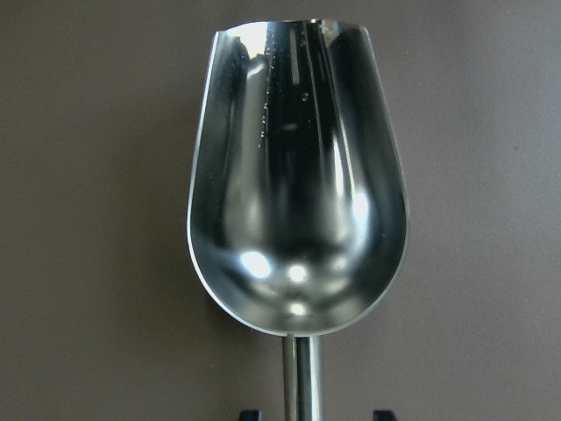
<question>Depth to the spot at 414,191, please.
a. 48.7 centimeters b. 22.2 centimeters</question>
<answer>b</answer>
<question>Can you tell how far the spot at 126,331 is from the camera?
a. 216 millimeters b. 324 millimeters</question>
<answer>a</answer>
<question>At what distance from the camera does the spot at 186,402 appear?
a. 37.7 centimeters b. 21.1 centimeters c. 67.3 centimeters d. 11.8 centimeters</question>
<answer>b</answer>
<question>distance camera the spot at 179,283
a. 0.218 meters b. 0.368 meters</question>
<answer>a</answer>
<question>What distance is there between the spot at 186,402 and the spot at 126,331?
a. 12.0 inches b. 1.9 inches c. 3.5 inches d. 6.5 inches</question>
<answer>b</answer>
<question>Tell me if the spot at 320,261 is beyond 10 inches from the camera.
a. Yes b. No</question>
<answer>b</answer>
